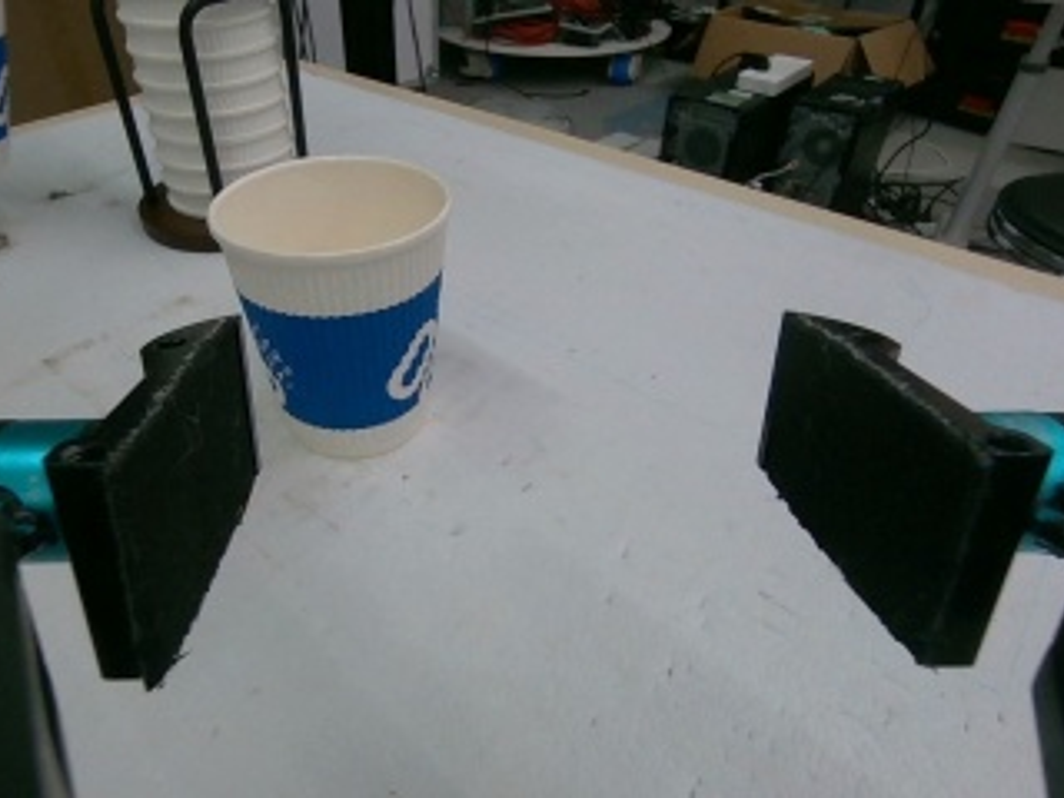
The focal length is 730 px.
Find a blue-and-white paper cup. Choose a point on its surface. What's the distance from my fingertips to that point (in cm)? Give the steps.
Where the fingertips would meet: at (509, 440), depth: about 11.2 cm
Blue-and-white paper cup: at (327, 224), depth: about 27.1 cm
Ahead = object depth - fingertip depth = 27.1 - 11.2 = 15.9 cm
Right of the fingertips: about -5.6 cm
Down from the fingertips: about -7.2 cm
Straight-line distance = sqrt(ahead^2 + right^2 + down^2) = sqrt(15.9^2 + (-5.6)^2 + (-7.2)^2) = 18.3 cm
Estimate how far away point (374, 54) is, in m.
1.551
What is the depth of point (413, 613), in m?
0.220
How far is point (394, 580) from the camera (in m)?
0.229
